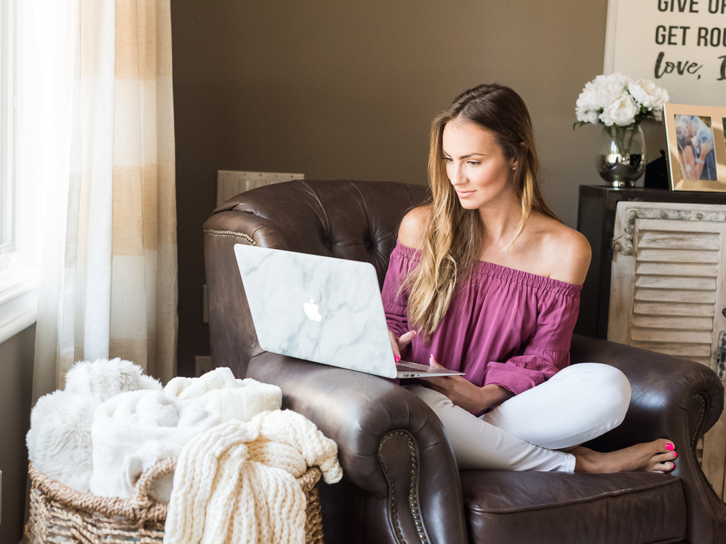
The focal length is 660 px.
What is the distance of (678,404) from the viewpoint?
137cm

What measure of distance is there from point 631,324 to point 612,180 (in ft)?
1.57

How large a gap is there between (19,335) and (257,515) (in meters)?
0.78

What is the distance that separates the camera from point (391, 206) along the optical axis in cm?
182

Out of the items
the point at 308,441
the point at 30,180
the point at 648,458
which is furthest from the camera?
the point at 30,180

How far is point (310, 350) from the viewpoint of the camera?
50.3 inches

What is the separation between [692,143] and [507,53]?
0.67 meters

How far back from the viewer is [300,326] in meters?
1.25

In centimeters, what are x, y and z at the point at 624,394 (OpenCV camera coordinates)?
(51, 24, 131)

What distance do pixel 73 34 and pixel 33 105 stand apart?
0.25 meters

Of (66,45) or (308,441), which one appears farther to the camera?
(66,45)

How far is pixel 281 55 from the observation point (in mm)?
2233

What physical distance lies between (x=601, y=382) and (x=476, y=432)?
0.27 meters

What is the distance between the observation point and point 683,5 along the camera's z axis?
2.26 m

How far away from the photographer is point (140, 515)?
0.95 m

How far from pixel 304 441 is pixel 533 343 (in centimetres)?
69

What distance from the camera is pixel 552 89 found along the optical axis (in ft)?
7.64

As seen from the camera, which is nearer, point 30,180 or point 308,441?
point 308,441

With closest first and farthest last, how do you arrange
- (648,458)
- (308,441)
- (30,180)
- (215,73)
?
(308,441)
(648,458)
(30,180)
(215,73)

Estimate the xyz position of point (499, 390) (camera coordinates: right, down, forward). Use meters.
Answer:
(0.29, 0.25, 1.40)

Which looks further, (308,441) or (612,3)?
(612,3)

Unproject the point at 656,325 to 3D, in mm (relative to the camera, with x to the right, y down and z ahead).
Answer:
(860, 157, 1959)

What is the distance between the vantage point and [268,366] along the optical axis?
1.38 m
